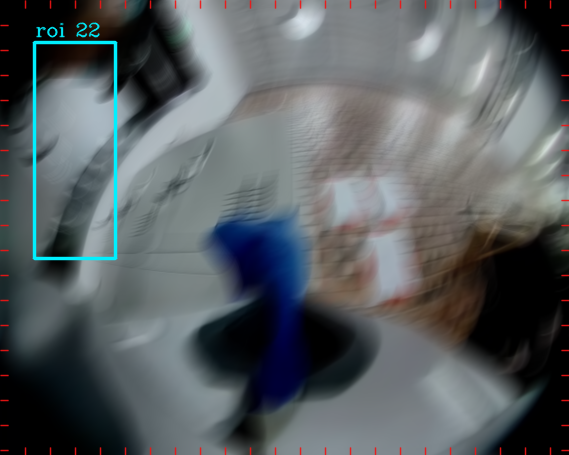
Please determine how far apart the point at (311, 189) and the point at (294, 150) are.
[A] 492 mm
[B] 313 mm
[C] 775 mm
[A] 492 mm
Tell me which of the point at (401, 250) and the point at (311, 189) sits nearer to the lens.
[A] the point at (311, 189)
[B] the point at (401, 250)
[B] the point at (401, 250)
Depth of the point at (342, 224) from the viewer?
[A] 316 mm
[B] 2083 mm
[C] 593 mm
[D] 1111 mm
[C] 593 mm
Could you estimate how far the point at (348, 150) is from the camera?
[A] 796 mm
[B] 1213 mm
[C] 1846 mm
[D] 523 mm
[A] 796 mm
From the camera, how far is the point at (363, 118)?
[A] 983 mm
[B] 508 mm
[A] 983 mm
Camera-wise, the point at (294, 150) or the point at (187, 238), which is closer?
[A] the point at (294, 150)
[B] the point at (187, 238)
[B] the point at (187, 238)
